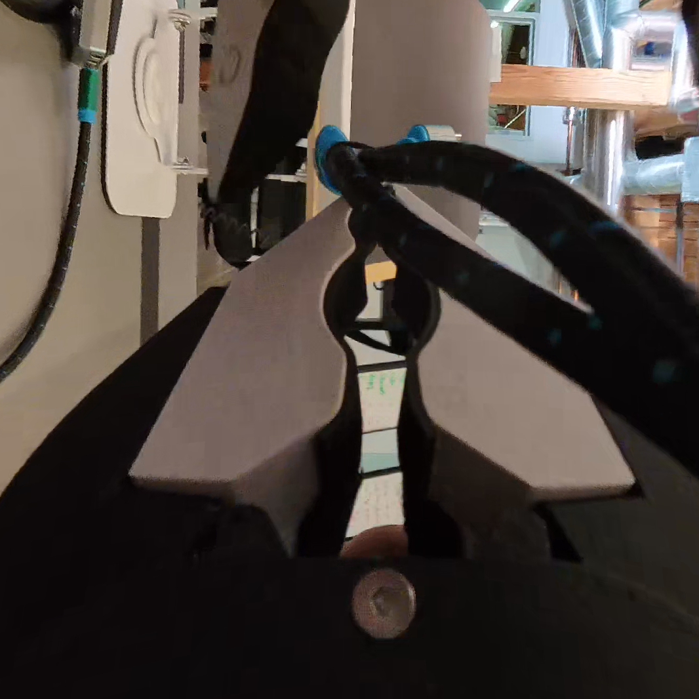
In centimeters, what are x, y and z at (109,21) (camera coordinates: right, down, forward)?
(-12.7, -17.3, 25.6)

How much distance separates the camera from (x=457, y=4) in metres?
0.494

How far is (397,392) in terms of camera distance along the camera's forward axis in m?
1.685

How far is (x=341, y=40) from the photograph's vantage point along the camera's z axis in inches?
14.98

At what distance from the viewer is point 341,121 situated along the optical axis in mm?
399

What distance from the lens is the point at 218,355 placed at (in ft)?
0.276

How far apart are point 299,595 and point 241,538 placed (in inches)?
0.42

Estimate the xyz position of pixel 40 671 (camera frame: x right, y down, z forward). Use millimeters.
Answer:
(-26, 26, 53)

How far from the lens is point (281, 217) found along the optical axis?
6.725 feet

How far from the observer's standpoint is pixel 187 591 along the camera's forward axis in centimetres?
5.7

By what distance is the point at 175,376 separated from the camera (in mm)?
81

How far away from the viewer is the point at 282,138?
101mm

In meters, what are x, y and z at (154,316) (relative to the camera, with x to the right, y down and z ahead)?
(-0.188, -0.038, 0.530)
